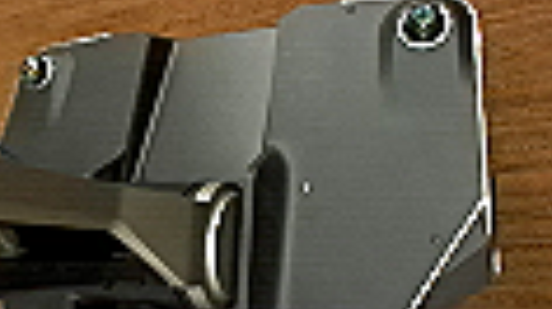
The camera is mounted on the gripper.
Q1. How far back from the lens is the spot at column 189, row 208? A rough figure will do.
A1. 35 centimetres

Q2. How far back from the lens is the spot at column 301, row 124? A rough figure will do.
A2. 46 centimetres

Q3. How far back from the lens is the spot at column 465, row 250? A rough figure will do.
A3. 37 centimetres

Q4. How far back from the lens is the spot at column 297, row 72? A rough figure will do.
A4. 49 centimetres

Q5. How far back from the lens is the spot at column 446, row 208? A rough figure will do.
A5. 38 centimetres

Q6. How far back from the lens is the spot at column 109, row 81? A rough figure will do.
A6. 59 centimetres

